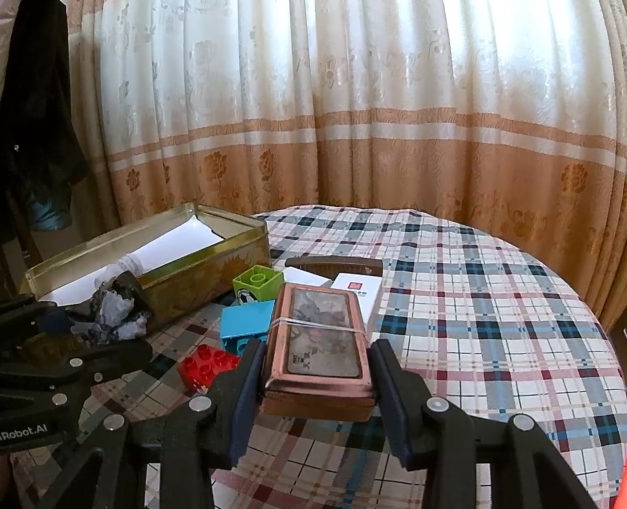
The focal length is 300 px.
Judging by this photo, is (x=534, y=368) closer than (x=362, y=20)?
Yes

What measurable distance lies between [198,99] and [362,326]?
820 mm

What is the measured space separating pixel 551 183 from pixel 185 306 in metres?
0.760

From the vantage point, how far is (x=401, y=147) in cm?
58.9

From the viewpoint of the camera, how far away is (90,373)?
0.103m

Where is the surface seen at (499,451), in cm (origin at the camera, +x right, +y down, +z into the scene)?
(5.1, 5.3, 5.7)

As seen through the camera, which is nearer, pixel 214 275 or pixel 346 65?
pixel 214 275

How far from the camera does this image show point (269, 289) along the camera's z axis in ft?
0.786

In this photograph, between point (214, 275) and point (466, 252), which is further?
point (466, 252)

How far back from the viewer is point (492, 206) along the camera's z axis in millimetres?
576

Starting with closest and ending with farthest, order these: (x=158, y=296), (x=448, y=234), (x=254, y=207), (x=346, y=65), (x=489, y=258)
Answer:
1. (x=158, y=296)
2. (x=489, y=258)
3. (x=448, y=234)
4. (x=346, y=65)
5. (x=254, y=207)

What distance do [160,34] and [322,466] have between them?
1.078m

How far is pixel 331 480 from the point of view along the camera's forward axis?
121mm

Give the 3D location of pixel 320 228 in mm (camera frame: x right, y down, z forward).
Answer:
(10, -38, 448)

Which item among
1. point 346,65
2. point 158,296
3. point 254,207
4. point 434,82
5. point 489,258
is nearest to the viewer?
point 158,296

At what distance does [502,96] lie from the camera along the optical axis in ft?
1.572

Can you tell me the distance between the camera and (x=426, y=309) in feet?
0.831

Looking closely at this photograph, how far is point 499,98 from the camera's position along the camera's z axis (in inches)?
18.64

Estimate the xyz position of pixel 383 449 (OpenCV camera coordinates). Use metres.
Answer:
(0.039, 0.107, 0.136)

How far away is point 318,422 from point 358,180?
22.84 inches

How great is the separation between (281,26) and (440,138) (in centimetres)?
46.9

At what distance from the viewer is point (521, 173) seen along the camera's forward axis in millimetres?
558

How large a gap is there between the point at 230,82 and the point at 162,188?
47.2 cm
